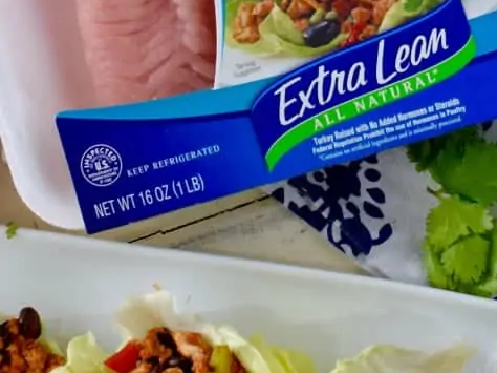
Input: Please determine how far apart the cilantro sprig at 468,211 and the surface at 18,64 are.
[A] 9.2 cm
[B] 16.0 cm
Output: B
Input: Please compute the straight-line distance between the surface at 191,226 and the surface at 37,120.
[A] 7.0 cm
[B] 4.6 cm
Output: A
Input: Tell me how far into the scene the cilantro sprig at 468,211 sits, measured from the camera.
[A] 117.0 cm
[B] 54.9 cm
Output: B
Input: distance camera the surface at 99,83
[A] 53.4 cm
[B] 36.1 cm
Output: A
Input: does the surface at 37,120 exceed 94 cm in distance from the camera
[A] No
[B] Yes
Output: A
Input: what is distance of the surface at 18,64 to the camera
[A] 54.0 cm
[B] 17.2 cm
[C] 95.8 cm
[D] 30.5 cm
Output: A
